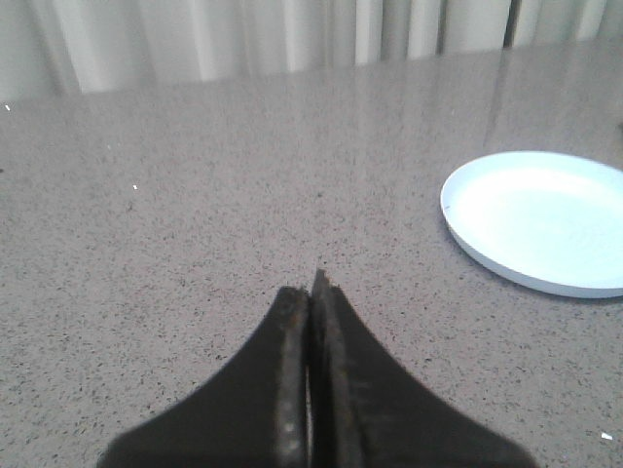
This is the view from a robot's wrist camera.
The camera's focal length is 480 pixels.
The depth of pixel 139,204 is 465 mm.
Between pixel 231,39 and pixel 486,248, the one more in the foreground is pixel 486,248.
The Euclidean distance from pixel 486,248 to pixel 186,202 measures 276 mm.
